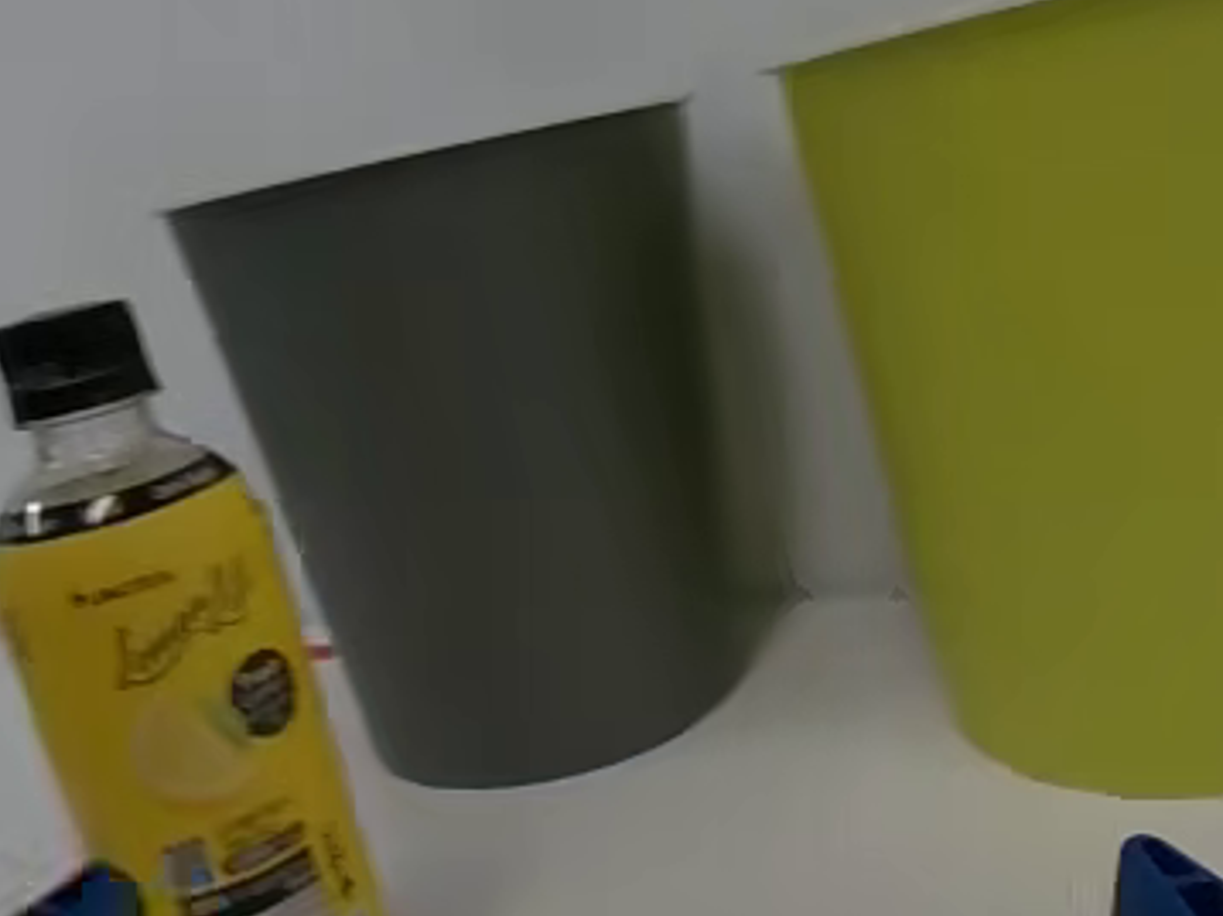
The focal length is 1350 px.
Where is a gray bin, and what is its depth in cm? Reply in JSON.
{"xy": [476, 432], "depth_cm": 44.9}
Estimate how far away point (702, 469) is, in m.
0.51
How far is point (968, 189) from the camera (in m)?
0.35
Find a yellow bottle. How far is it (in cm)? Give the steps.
Position in the image: (193, 794)
Edges: (58, 783), (322, 698)
Size in the image = sqrt((322 - 58)**2 + (783 - 698)**2) = 277 px
Actual size ~ 5.9 cm
Distance = focal length * actual size / size in the image = 1350 * 5.9 / 277 = 28.8 cm
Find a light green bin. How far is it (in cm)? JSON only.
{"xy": [1159, 377], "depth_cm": 35.6}
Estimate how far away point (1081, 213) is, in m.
0.34
